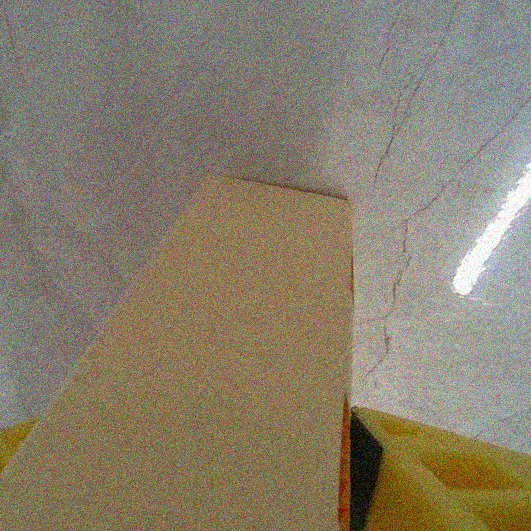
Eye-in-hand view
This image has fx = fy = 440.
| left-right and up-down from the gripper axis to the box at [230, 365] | 3 mm to the right; 26 mm up |
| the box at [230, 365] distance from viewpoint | 72 mm |
